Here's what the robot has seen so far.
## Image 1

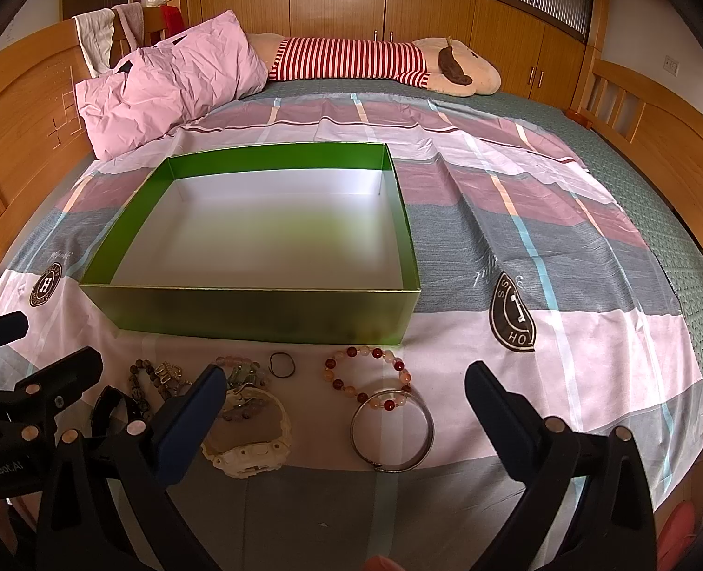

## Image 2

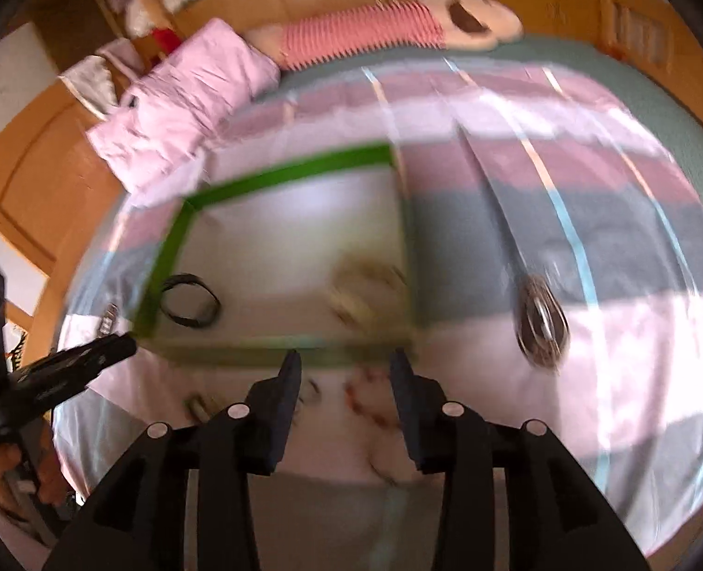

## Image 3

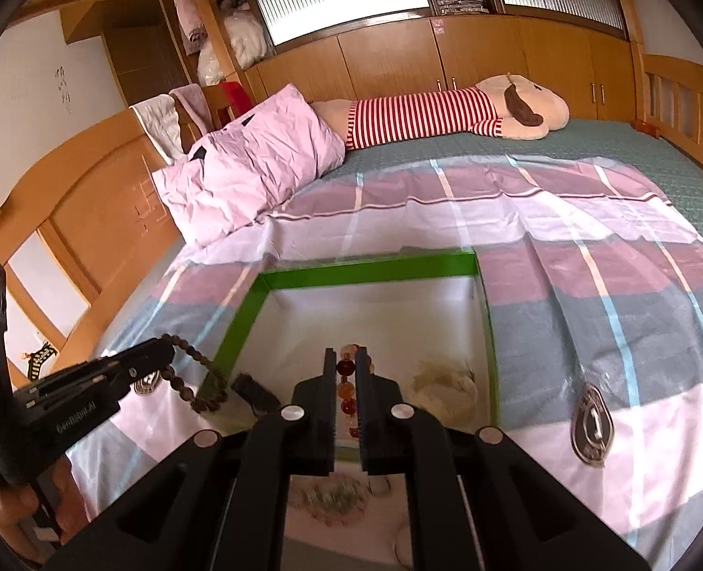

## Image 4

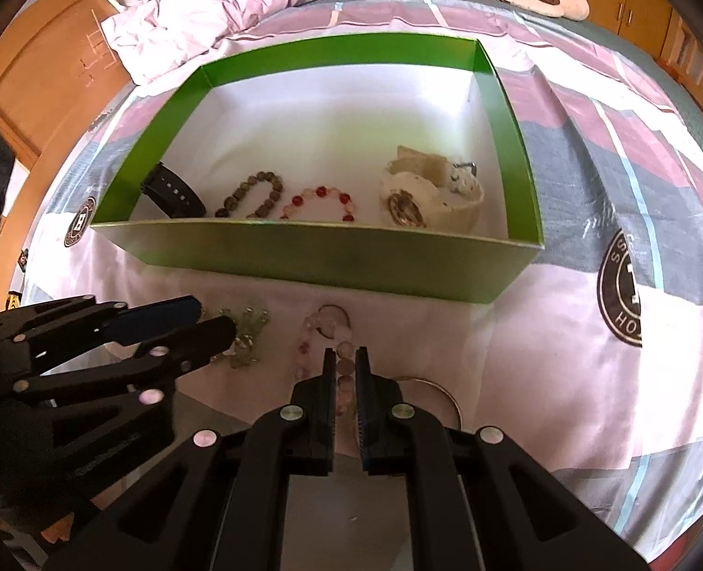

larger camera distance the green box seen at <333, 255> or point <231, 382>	point <231, 382>
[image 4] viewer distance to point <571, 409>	5 inches
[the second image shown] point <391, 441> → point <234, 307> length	8 inches
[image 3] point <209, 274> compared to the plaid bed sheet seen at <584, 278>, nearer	the plaid bed sheet seen at <584, 278>
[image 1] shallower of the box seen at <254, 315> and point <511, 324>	the box seen at <254, 315>
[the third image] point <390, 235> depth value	19 inches
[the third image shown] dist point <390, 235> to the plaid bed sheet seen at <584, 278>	13 inches
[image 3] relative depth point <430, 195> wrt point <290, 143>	-6 inches
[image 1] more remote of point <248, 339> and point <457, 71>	point <457, 71>
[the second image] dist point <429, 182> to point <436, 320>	7 inches
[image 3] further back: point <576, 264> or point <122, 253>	point <122, 253>
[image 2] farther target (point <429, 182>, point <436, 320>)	point <429, 182>
